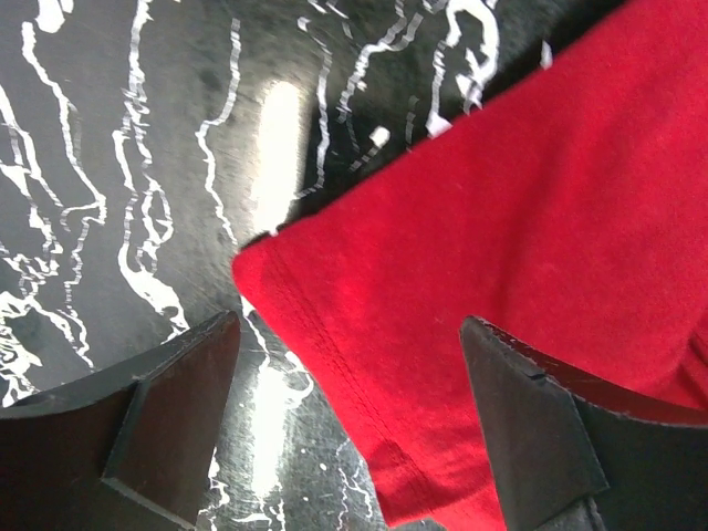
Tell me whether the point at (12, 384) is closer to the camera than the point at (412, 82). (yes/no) No
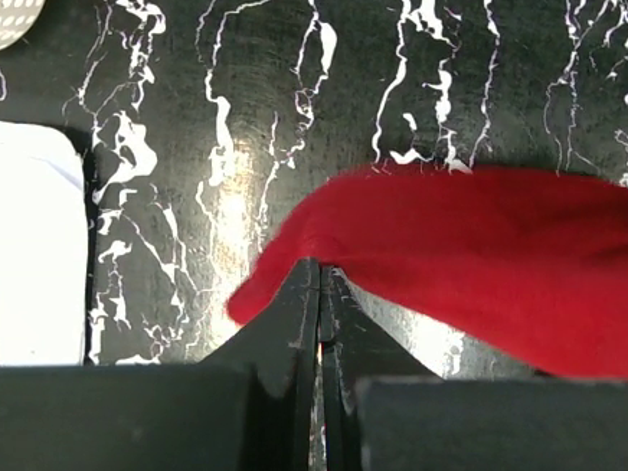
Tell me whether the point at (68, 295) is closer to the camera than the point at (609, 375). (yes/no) No
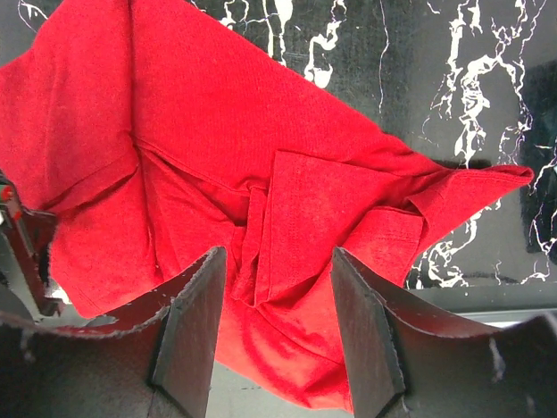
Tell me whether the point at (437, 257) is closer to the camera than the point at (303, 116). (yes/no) No
